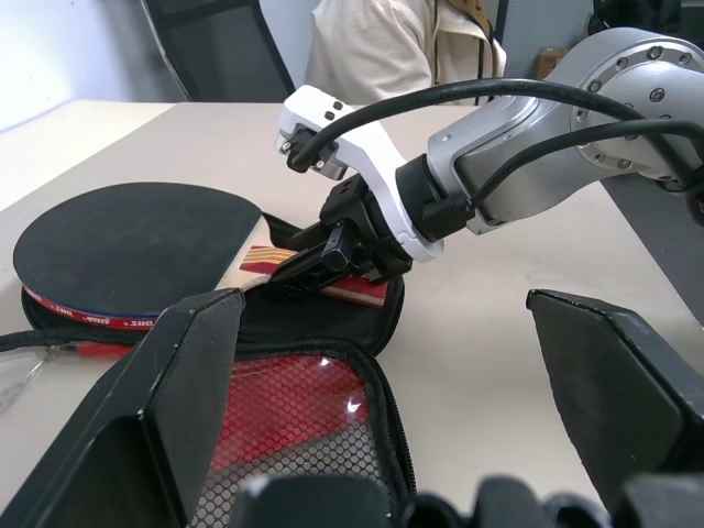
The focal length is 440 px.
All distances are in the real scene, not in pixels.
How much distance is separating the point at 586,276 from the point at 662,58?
0.186m

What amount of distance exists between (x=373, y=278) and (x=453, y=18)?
899 millimetres

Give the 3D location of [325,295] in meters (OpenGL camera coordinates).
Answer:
(-0.018, -0.020, -0.298)

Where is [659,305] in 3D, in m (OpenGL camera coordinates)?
(0.217, -0.027, -0.302)

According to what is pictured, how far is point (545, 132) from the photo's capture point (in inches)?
7.57

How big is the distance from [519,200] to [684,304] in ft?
0.600

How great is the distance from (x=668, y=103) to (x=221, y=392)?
0.204 meters

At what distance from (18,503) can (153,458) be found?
0.050 ft

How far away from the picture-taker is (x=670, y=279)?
32.1cm

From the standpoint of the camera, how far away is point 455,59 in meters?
0.999

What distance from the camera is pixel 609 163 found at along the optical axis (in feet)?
0.645

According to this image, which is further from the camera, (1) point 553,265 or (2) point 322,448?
(1) point 553,265

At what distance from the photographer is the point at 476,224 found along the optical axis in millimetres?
234

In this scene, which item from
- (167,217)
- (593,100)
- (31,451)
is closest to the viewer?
(593,100)

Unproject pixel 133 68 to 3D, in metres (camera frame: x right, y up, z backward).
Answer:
(-0.454, 0.413, -0.892)

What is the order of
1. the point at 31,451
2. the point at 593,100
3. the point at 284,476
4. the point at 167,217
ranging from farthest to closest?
the point at 167,217
the point at 31,451
the point at 593,100
the point at 284,476

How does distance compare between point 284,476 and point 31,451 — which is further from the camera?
point 31,451

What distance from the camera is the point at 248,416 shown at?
22.5 cm

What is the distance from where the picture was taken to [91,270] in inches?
10.97

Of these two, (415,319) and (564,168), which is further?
(415,319)

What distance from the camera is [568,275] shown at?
0.330 meters

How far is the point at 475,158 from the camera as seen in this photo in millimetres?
210

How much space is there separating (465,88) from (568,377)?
12.0 centimetres
